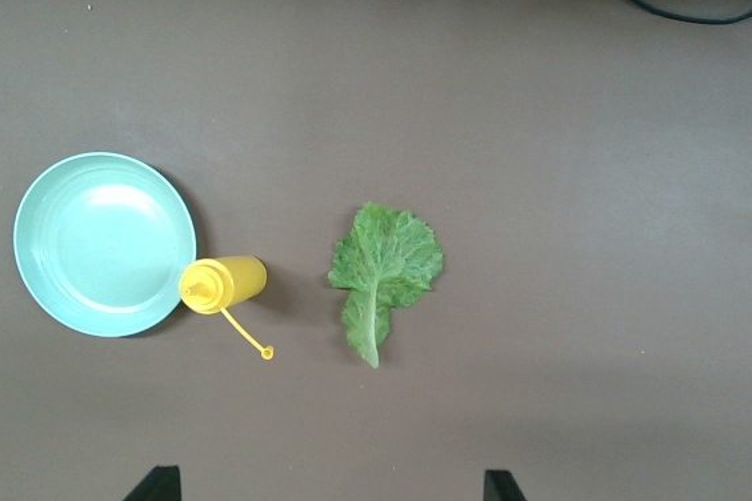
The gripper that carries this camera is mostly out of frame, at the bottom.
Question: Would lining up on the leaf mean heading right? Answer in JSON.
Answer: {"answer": true}

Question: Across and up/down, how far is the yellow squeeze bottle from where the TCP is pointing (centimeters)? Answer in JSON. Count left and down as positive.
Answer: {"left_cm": 11.5, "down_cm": -3.7}

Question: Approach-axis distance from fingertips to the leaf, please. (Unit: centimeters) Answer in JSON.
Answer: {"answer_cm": 39.8}

